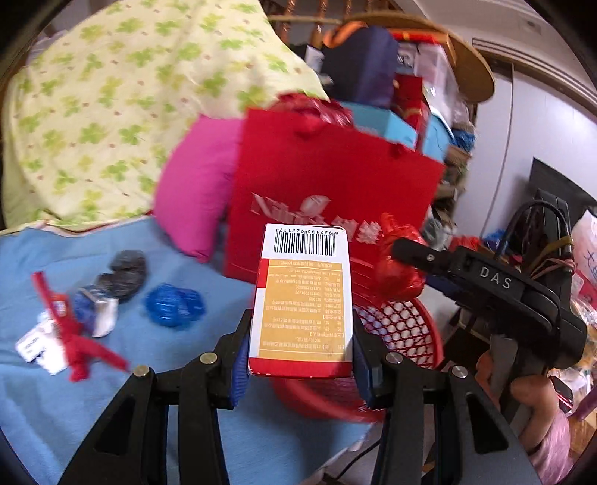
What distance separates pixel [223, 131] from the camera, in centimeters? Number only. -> 49
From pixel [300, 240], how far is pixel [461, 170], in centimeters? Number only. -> 224
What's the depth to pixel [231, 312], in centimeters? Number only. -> 39
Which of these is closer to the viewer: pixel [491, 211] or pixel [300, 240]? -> pixel [300, 240]
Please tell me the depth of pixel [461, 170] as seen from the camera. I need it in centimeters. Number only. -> 159
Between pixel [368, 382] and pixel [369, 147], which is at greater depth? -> pixel [369, 147]
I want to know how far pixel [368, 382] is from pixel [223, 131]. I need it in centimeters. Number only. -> 58
